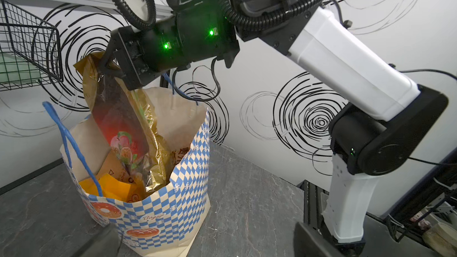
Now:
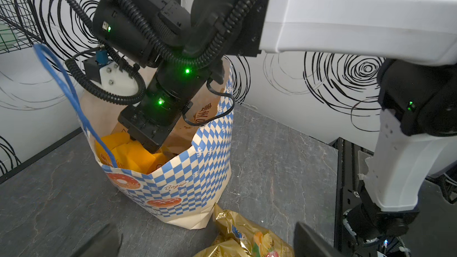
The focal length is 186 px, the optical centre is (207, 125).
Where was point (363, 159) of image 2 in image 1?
[325, 200]
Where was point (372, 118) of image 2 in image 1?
[329, 163]
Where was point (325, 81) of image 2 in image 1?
[290, 130]
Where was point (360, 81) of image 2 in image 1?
[317, 132]
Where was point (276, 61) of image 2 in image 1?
[250, 110]
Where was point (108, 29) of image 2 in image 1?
moved
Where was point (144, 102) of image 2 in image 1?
moved
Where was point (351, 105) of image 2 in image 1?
[312, 151]
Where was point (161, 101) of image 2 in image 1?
moved
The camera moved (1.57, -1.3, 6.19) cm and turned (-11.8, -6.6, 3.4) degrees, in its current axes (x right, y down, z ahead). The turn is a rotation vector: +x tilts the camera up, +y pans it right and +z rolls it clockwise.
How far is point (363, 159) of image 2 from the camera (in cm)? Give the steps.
Match in image 1: (325, 200)
Lens distortion: small
Corrected for the turn = (325, 200) rotated by (11.8, 6.6, -3.4) degrees = (353, 155)
Disparity in x = 353 - 363 = -10 px
Pixels from centre = 353 - 207 = 146 px
Depth = (focal length · move right - pixels from centre · move ahead) / disparity = (186 · 1.57 - 146 · 6.19) / (-10) = (292.02 - 903.74) / (-10) = -611.72 / (-10) = 61.2 cm
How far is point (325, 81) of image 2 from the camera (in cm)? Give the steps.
Match in image 1: (290, 130)
Lens distortion: small
Corrected for the turn = (290, 130) rotated by (11.8, 6.6, -3.4) degrees = (318, 84)
Disparity in x = 318 - 325 = -7 px, too small to triangulate
Depth ≈ 59.8 cm
